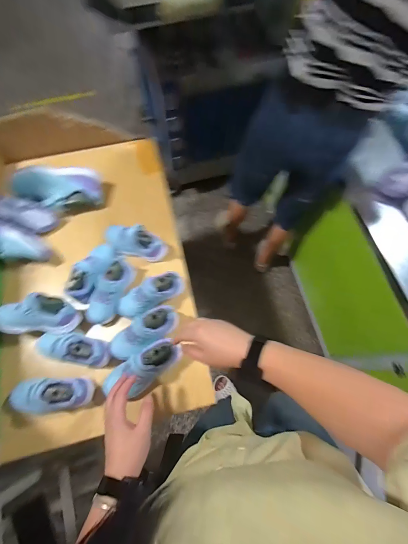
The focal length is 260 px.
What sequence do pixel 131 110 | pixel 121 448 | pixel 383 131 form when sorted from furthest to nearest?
pixel 131 110 > pixel 383 131 > pixel 121 448

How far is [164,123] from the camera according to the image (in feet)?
4.03

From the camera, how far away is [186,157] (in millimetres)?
1305

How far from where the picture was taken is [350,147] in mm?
717

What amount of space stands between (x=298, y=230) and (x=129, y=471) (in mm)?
1187

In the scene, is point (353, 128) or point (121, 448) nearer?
point (121, 448)

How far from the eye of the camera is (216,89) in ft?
3.74

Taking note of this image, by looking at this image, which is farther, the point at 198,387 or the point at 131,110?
the point at 131,110

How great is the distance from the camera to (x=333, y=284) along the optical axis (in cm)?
116.4

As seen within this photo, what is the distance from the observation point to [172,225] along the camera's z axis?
740mm

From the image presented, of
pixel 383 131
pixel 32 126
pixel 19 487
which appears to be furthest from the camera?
pixel 383 131

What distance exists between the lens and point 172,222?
2.445 feet

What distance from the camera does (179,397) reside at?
1.909 ft

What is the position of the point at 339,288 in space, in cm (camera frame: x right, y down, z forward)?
(59.5, 7.5, 113.5)

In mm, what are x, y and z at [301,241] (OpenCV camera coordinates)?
(488, -155, 1296)

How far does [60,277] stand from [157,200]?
341mm

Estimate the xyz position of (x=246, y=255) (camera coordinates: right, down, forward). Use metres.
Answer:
(0.231, -0.091, 1.409)

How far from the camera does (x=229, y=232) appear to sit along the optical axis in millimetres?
1420

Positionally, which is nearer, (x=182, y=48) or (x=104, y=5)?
(x=104, y=5)

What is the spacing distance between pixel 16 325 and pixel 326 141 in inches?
35.31

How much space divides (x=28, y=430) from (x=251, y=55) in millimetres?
1439

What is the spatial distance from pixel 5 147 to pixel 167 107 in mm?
707

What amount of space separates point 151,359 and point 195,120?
1.13 m
